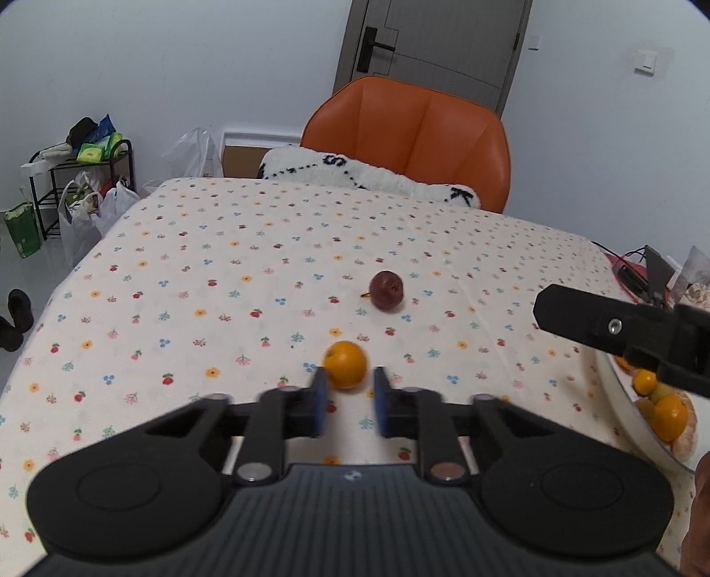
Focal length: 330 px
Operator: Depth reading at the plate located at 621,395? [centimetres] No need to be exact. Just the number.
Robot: 16
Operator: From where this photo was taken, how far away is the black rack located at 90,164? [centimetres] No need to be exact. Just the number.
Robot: 107
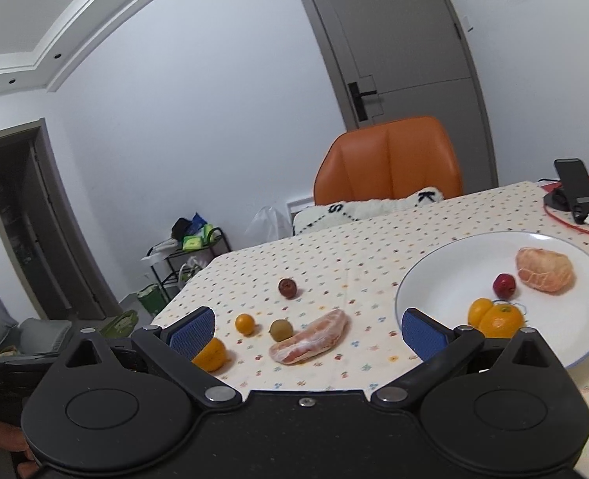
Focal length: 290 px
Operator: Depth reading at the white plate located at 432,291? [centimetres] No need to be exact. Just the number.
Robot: 26
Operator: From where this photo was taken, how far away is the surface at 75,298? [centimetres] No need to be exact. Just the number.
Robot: 244
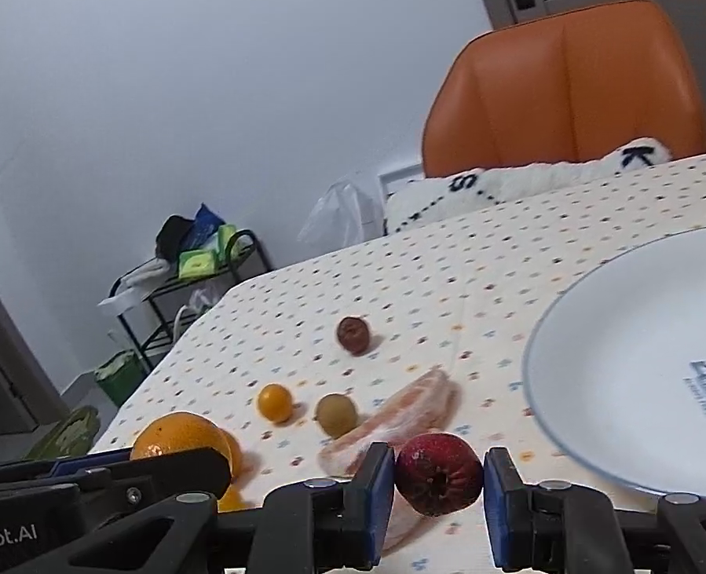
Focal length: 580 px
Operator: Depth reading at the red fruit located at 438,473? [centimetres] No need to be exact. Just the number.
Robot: 13
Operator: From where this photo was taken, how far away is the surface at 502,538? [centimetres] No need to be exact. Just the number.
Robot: 9
